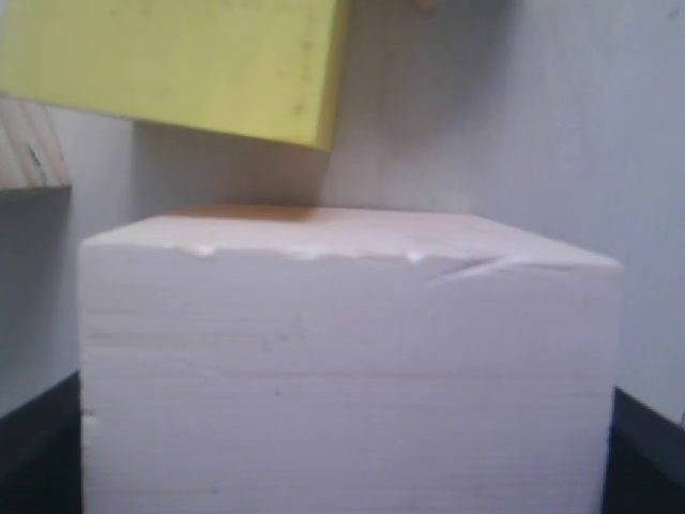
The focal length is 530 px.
The spot at (120, 75) sits 9 centimetres from the camera.
In this image, the depth of the spot at (20, 373) is roughly 17 centimetres.
The distance from the spot at (269, 281) to the spot at (20, 373) is 14 centimetres.
